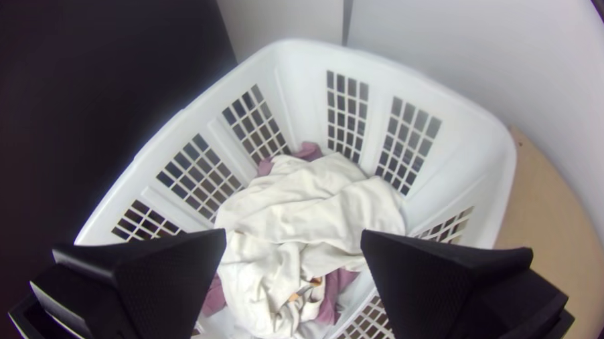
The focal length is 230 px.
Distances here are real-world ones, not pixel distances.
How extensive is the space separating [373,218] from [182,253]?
367 mm

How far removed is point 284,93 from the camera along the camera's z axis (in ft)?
1.402

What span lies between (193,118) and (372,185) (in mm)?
328

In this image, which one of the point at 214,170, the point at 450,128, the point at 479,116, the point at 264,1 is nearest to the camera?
the point at 479,116

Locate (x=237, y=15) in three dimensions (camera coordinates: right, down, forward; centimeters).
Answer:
(-23.5, -58.4, 70.6)

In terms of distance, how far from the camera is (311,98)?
0.423m

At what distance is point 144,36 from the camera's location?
0.549 meters

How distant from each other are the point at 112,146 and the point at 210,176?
1.931ft

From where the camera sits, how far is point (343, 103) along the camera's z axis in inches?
15.31

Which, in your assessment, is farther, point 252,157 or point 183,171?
point 252,157

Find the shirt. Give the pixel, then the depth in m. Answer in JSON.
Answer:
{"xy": [315, 205], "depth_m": 0.390}

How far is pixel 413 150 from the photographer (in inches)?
13.24

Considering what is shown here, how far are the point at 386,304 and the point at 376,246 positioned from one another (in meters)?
0.027

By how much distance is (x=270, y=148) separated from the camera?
0.476m

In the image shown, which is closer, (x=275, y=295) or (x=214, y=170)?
(x=275, y=295)

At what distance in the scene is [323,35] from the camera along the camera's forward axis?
0.552m

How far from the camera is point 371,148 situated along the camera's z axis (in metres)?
0.413

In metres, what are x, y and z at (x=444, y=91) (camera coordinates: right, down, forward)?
(0.187, -0.103, 0.248)

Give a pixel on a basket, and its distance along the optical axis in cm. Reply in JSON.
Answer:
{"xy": [384, 77], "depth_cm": 30.0}
